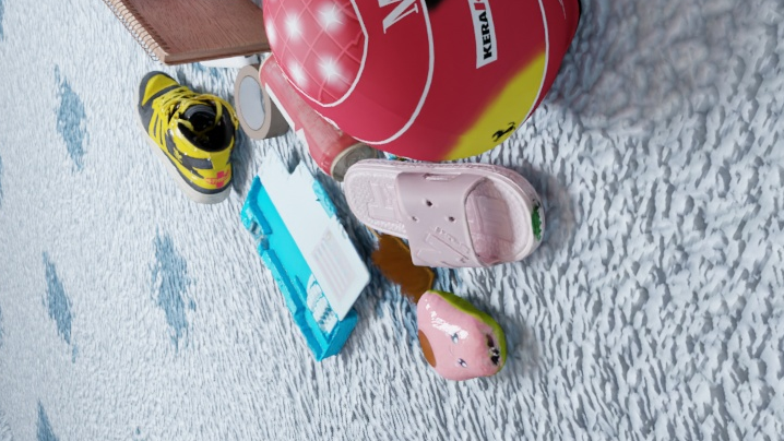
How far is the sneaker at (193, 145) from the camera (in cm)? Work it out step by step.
Edge pixels: (145, 75), (228, 194)
Real span across the view ≈ 19.8 cm
Span in the image = sqrt((228 - 145)^2 + (194 - 75)^2) = 145 px
Focal length ≈ 1000 px
Distance from the camera = focal length * real span / span in the image = 1000 * 19.8 / 145 = 136.6 cm
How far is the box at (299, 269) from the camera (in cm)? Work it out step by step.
Edge pixels: (262, 162), (351, 332)
Real span across the view ≈ 22.7 cm
Span in the image = sqrt((351 - 262)^2 + (332 - 162)^2) = 192 px
Distance from the camera = focal length * real span / span in the image = 1000 * 22.7 / 192 = 118.2 cm
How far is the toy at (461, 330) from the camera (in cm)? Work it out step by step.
Edge pixels: (417, 335), (505, 335)
Real span across the view ≈ 8.2 cm
Span in the image = 505 - 417 = 88 px
Distance from the camera = focal length * real span / span in the image = 1000 * 8.2 / 88 = 93.2 cm
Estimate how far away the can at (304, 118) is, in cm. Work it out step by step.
Edge pixels: (267, 57), (381, 157)
Real span across the view ≈ 16.4 cm
Span in the image = sqrt((381 - 267)^2 + (157 - 57)^2) = 152 px
Distance from the camera = focal length * real span / span in the image = 1000 * 16.4 / 152 = 107.9 cm
